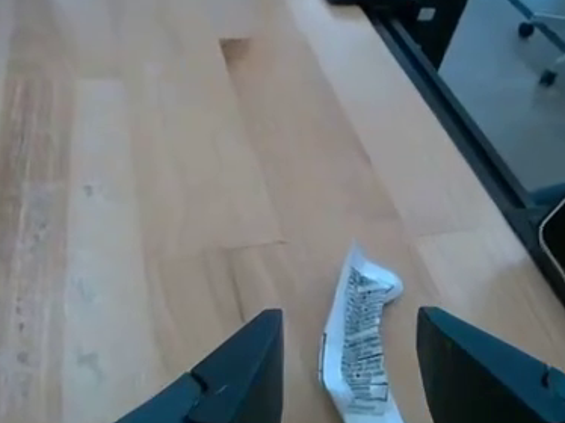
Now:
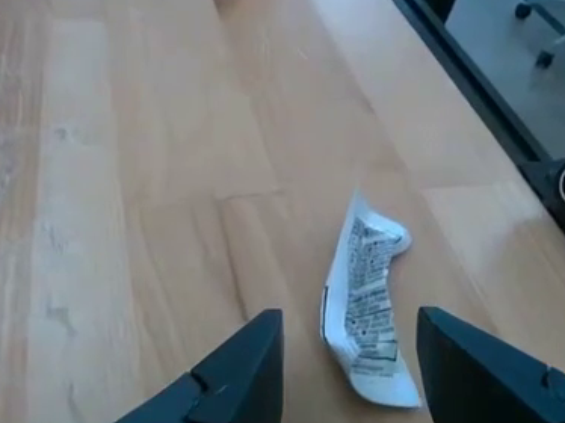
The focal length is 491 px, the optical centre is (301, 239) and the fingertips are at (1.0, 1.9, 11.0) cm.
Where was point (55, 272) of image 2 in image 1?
[84, 322]
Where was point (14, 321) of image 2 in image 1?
[50, 367]
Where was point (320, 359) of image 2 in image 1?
[318, 401]
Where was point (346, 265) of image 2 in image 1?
[343, 312]
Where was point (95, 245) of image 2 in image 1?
[120, 296]
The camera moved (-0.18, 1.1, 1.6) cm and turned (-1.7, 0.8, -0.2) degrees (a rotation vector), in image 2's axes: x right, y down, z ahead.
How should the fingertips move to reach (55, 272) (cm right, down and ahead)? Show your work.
In image 1: (84, 322)
Lens distortion: small
Corrected for the turn = (84, 322) rotated by (1.7, -0.8, 0.2) degrees = (77, 307)
Shift in y = 307 − 272 = 35 px
Pixels from centre = 307 − 239 = 68 px
Depth = (focal length × move down − pixels from centre × move ahead) / shift = (491 × 1.1 − 68 × 1.6) / 35 = (540.1 − 108.8) / 35 = 431.3 / 35 = 12.3 cm
Right of the camera = (x − centre x) × depth / focal length = (55 − 301) × 12.3 / 491 = -6.2 cm
Down from the camera = (y − centre y) × depth / focal length = (272 − 239) × 12.3 / 491 = 0.8 cm
From the fingertips = (right, down, depth) − fingertips = (-6.2, 0.8, 12.3) − (1.0, 1.9, 11.0) = (-7.2, -1.1, 1.3) cm
If I closed now, would that point be between the fingertips? no
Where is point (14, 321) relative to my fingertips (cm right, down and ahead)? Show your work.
In image 1: (50, 367)
Lens distortion: small
Corrected for the turn = (50, 367) rotated by (1.7, -0.8, 0.2) degrees = (43, 352)
Shift in y = 352 − 321 = 31 px
Pixels from centre = 352 − 239 = 113 px
Depth = (focal length × move down − pixels from centre × move ahead) / shift = (491 × 1.1 − 113 × 1.6) / 31 = (540.1 − 180.8) / 31 = 359.3 / 31 = 11.6 cm
Right of the camera = (x − centre x) × depth / focal length = (14 − 301) × 11.6 / 491 = -6.8 cm
Down from the camera = (y − centre y) × depth / focal length = (321 − 239) × 11.6 / 491 = 1.9 cm
From the fingertips = (right, down, depth) − fingertips = (-6.8, 1.9, 11.6) − (1.0, 1.9, 11.0) = (-7.8, 0.0, 0.6) cm
If I closed now, would that point be between the fingertips? no
